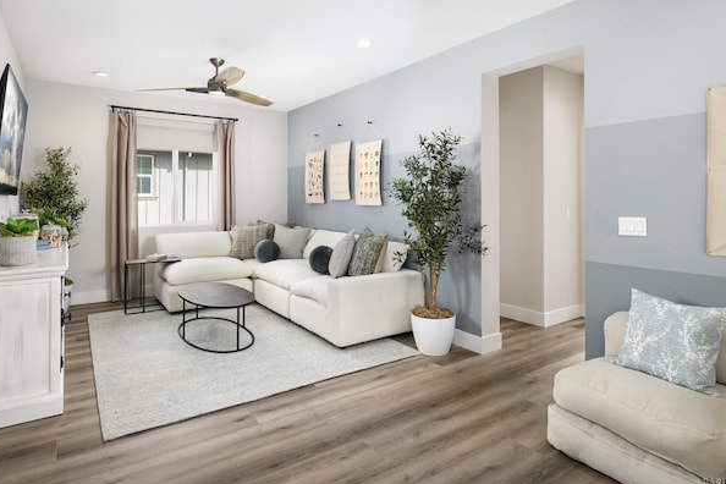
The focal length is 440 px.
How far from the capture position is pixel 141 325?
4.46m

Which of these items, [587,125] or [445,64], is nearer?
[587,125]

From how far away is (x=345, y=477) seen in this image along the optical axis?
2.11 metres

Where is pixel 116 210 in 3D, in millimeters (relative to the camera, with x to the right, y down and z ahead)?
(-3061, -387, 5467)

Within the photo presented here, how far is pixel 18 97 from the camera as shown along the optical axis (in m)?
3.29

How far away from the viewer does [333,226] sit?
582cm

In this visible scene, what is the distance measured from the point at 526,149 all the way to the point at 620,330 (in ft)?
9.06

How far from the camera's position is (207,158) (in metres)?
6.41

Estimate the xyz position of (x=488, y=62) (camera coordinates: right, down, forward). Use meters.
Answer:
(1.03, -1.47, 3.67)

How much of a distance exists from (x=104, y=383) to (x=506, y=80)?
188 inches

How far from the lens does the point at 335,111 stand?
5683 mm

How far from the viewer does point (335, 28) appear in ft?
11.6

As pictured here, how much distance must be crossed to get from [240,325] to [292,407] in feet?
6.07

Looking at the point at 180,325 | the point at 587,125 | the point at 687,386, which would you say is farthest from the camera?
the point at 180,325

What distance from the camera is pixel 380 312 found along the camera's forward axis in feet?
13.2

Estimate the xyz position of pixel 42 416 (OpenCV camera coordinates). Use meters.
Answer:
(-1.89, 1.02, 2.58)

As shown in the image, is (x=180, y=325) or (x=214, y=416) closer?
(x=214, y=416)

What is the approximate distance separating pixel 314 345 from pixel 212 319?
141cm

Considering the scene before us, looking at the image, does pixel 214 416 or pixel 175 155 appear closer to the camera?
pixel 214 416

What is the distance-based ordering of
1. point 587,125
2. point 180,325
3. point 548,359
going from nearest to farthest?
point 587,125 → point 548,359 → point 180,325

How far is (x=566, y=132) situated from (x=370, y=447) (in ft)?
13.1

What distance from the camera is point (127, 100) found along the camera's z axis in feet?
18.2

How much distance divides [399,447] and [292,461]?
561 millimetres
